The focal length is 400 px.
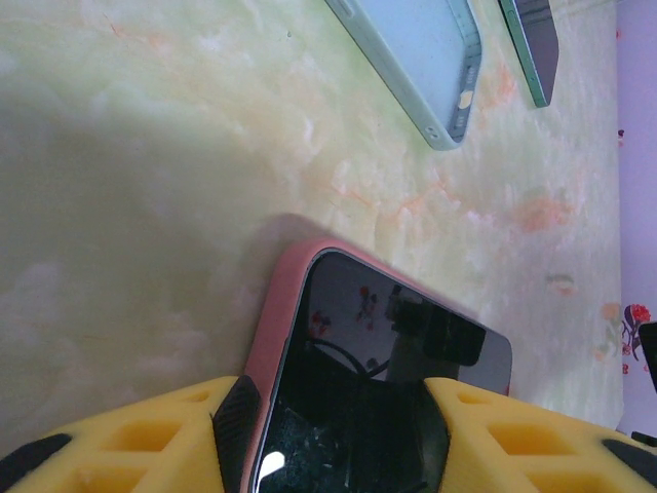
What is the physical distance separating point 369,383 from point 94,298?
7.9cm

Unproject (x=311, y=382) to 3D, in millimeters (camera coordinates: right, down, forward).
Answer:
(-4, 36, 105)

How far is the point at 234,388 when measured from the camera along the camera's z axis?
8.6 cm

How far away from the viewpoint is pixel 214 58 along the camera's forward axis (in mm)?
100

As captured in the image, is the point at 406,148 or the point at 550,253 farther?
the point at 550,253

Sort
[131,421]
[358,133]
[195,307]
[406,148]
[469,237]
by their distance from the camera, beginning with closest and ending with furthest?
[131,421] → [195,307] → [358,133] → [406,148] → [469,237]

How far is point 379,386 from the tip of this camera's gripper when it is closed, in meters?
0.036

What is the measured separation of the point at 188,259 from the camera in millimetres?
94

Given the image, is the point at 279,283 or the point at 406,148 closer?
the point at 279,283

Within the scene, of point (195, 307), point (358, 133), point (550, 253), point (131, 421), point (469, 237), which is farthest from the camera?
point (550, 253)

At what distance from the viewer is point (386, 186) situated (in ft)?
0.507

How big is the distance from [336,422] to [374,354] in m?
0.023

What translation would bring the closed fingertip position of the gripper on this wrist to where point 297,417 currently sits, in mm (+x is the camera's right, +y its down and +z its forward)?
(-9, 13, 6)

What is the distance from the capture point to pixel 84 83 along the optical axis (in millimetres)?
78

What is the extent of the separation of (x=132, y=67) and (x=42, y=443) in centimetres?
7.2

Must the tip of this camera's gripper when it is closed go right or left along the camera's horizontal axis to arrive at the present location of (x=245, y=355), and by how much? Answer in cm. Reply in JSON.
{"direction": "left", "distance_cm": 2.3}

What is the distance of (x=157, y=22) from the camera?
0.089 m

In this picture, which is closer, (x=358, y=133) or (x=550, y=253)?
(x=358, y=133)

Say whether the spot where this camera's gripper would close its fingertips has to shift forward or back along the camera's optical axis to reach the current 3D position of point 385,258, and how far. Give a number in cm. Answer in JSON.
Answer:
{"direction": "forward", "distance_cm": 5.8}

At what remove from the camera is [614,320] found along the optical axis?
0.573 metres

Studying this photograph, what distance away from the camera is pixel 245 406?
9.3 cm

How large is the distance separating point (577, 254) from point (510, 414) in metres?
0.394

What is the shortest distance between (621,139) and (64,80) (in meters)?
0.807

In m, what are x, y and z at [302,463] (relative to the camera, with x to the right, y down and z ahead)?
(-0.007, 0.056, 0.102)

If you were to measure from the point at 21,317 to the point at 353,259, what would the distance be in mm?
78

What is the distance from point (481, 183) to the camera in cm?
22.3

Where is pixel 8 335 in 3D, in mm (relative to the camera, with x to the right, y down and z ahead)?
(-55, 15, 69)
